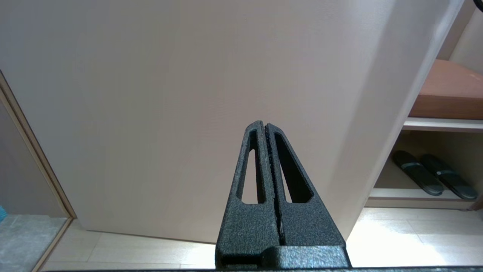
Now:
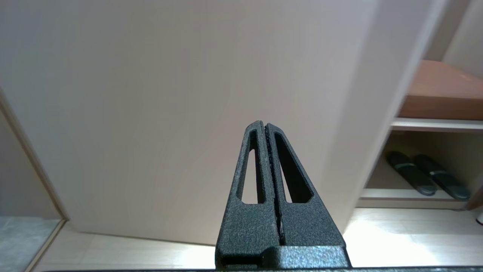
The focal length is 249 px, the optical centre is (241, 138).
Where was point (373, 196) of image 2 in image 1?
[381, 196]
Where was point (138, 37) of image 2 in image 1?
[150, 36]
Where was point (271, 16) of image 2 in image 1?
[284, 15]
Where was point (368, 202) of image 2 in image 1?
[376, 201]
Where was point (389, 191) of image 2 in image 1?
[395, 191]
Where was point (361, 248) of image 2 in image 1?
[367, 248]
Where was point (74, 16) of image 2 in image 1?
[86, 15]
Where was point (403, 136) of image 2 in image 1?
[409, 135]
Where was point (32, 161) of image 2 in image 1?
[40, 159]
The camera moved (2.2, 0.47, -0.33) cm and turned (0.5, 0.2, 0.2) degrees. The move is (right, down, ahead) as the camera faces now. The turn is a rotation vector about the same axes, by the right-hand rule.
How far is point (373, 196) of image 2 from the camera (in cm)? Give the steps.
Same point in image 1: (381, 196)
Lens distortion: small
With the camera's turn undone = (381, 196) rotated by (-0.5, -0.2, -0.2) degrees = (380, 198)
Shift in x = 380 - 373 = 7 px, too small to triangulate
Depth by eye ≈ 105.5 cm
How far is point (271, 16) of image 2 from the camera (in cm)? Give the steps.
Same point in image 1: (284, 15)
Lens distortion: small
With the camera's turn undone = (284, 15) rotated by (-0.5, -0.2, -0.2) degrees = (283, 18)
Shift in x = 283 - 271 = 12 px
Pixels from centre = 283 - 241 = 42 px
Depth = (focal length · move right - pixels from centre · move ahead) / shift = (249 · 2.2 - 42 · (-0.33)) / 12 = (547.8 - (-13.86)) / 12 = 561.66 / 12 = 46.8 cm
